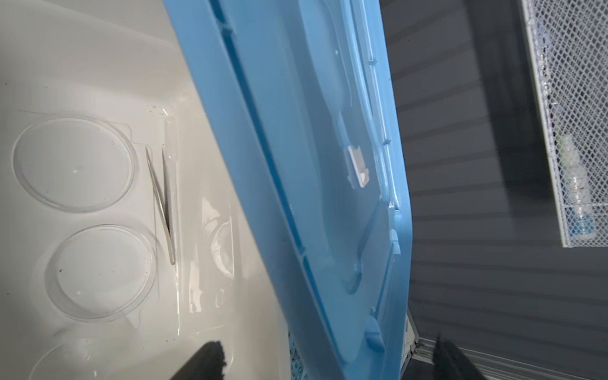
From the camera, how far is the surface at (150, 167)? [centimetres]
Roughly 36.2 centimetres.
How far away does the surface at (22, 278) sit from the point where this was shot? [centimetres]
About 28.5 centimetres from the camera.
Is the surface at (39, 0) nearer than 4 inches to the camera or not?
no
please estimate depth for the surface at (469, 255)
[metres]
It's 0.581 metres away.
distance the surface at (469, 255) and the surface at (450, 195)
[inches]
approx 5.4 inches
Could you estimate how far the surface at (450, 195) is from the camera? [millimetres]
Somewhere near 552 millimetres.
